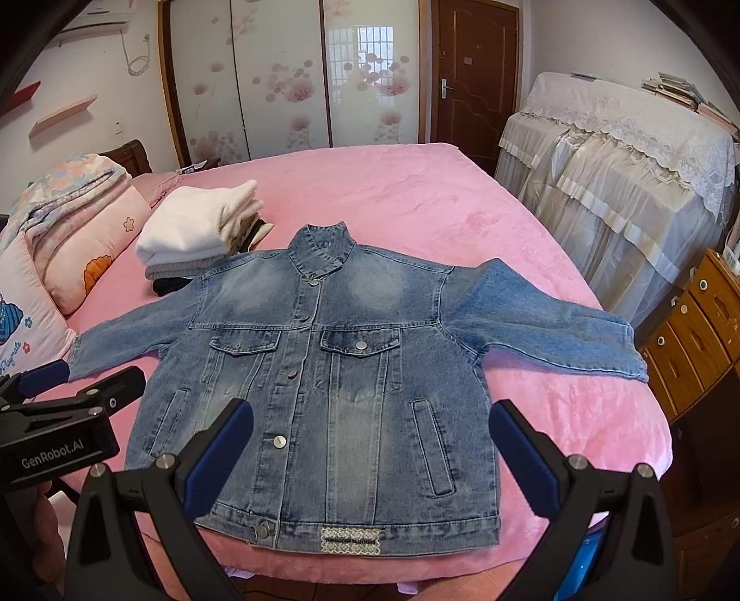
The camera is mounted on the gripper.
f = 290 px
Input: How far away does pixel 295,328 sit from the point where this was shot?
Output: about 45.3 centimetres
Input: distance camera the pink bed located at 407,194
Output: about 83.0 centimetres
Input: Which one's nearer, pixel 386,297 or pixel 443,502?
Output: pixel 443,502
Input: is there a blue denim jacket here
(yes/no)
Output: yes
